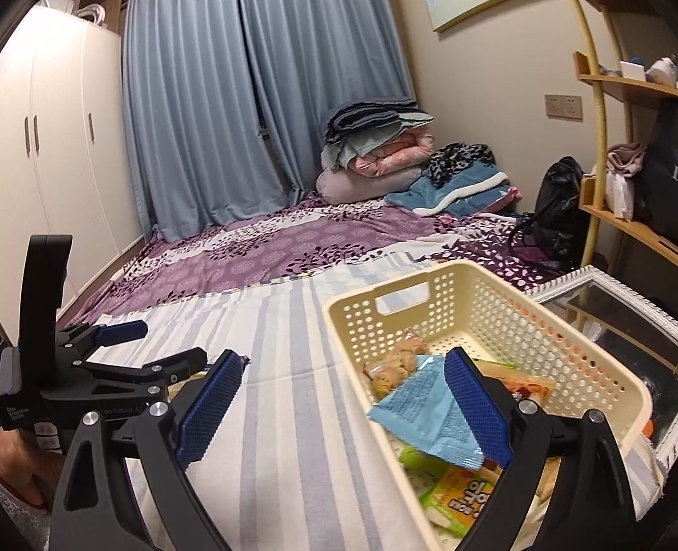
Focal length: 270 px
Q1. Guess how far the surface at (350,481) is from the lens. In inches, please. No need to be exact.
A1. 8 inches.

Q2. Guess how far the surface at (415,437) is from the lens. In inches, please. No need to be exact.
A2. 6 inches.

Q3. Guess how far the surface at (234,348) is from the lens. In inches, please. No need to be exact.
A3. 17 inches.

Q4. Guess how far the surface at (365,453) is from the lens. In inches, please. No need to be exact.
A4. 9 inches.

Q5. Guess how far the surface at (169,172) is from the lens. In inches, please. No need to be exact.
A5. 52 inches.

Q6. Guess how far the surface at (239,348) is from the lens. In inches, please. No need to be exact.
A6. 17 inches.

